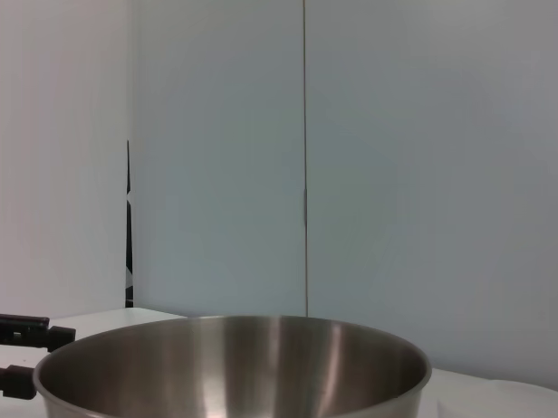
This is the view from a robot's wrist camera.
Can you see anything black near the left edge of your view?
Yes, there are black parts sticking in from the left edge.

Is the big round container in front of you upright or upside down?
It is upright, with its open rim facing up.

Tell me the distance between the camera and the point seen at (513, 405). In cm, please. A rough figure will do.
51 cm

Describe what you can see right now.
A large shiny metal bowl sits in front of tall pale panels, with black finger-like parts at the left edge and something white at the lower right.

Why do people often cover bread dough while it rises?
Covering it keeps the surface from drying out and forming a crust.

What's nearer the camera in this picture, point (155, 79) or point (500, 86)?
point (500, 86)

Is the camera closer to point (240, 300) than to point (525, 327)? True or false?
false

